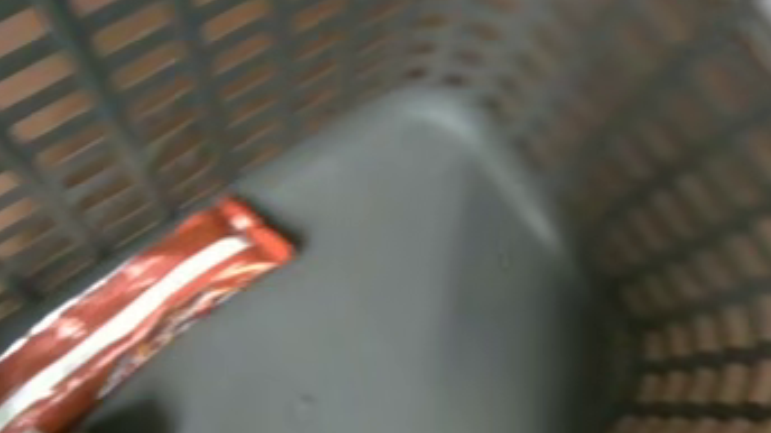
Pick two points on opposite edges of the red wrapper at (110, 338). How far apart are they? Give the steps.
Physical size ≈ 4.4 cm
Edge pixels: (78, 297), (136, 371)
Size in the image = √((136 - 78)² + (371 - 297)²) = 94 px
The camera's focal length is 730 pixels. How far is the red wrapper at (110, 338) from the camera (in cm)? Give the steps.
Depth = focal length · physical size / size in the image = 730 · 4.4 / 94 = 34.2 cm
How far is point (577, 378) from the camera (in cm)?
41.9
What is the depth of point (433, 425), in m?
0.39
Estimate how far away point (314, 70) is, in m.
0.34
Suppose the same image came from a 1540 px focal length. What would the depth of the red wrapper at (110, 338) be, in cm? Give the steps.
Depth = focal length · physical size / size in the image = 1540 · 4.4 / 94 = 72.1 cm
